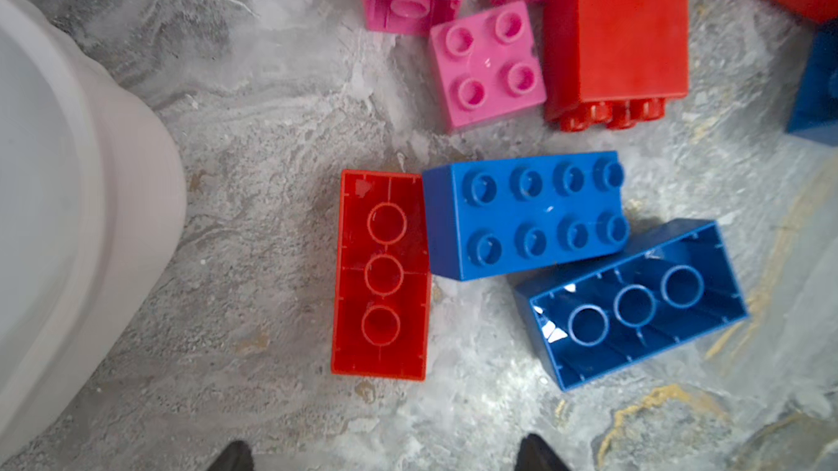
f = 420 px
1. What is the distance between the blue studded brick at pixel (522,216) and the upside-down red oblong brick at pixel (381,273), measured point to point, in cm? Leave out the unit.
4.9
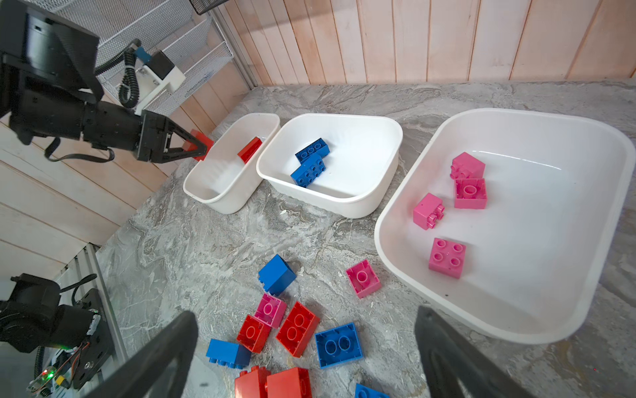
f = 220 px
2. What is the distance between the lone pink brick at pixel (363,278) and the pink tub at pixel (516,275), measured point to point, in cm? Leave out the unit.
15.8
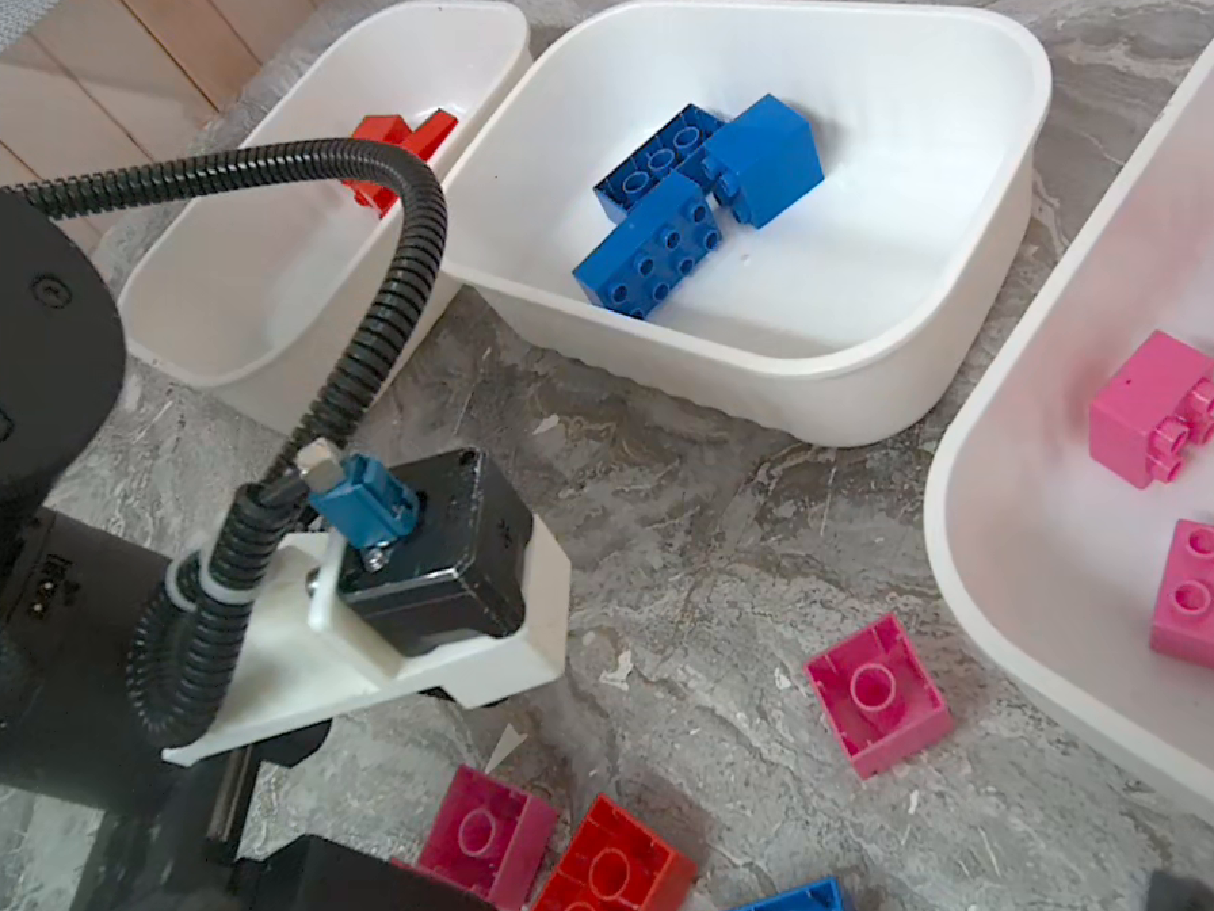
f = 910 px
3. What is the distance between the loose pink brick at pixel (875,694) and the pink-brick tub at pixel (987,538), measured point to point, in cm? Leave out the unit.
5.8
